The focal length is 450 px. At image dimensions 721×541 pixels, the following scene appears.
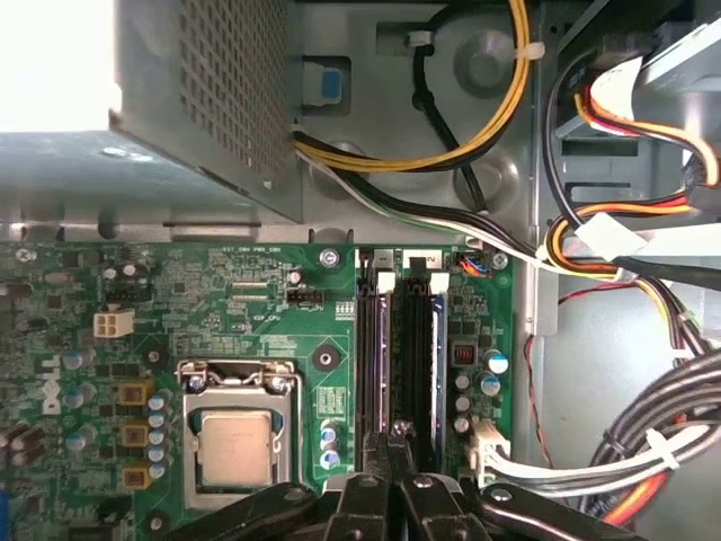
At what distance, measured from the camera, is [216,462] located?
0.622 ft

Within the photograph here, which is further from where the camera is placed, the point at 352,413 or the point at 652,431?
the point at 352,413

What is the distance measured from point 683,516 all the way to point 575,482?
0.122 m

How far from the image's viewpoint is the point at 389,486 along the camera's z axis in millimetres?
105

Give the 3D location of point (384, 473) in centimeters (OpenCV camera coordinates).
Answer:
(0.7, 5.2, 11.7)

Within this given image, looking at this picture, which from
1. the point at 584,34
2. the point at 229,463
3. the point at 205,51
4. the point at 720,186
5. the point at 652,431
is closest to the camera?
the point at 205,51

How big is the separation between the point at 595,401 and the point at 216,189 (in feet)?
0.642

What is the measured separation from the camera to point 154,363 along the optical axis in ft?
0.632

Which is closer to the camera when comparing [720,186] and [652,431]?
[720,186]

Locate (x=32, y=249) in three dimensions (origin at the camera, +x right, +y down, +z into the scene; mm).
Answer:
(-142, -12, 192)

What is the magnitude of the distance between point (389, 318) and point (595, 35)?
12.9 cm

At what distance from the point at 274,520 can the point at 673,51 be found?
0.153 metres

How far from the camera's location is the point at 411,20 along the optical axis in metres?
0.196

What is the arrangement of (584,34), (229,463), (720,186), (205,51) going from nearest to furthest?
(205,51), (720,186), (584,34), (229,463)

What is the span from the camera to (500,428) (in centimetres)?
18.9

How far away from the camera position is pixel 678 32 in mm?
117

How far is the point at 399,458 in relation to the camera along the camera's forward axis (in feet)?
0.423

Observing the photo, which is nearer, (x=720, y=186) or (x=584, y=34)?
(x=720, y=186)

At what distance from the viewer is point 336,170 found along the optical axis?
179 mm

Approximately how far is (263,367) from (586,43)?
18.1 cm

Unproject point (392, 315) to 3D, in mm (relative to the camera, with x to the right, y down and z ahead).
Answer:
(13, 15, 179)

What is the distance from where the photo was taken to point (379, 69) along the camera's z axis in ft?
0.650

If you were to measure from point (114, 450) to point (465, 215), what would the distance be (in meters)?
0.184
